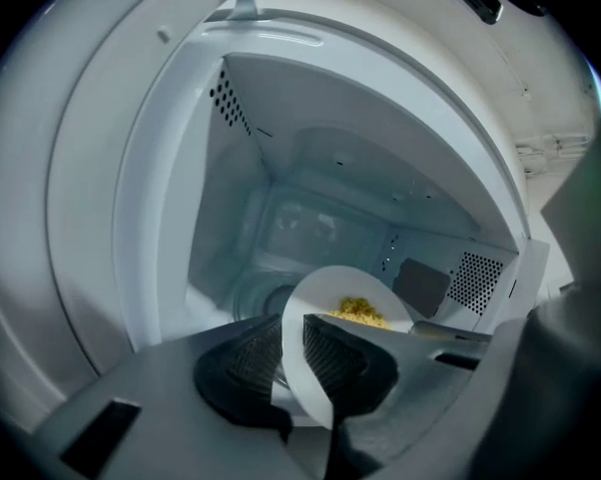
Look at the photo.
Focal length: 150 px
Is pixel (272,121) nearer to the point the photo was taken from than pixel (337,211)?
Yes
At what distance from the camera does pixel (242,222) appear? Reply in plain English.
Around 23.7 cm.
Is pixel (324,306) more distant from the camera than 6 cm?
Yes
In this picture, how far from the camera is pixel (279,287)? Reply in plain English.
I'd estimate 24.5 cm.
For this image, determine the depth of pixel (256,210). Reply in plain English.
26.5 cm.
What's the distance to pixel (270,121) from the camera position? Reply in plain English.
Estimated at 7.8 cm.
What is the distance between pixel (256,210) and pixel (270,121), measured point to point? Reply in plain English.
Close to 19.8 cm.
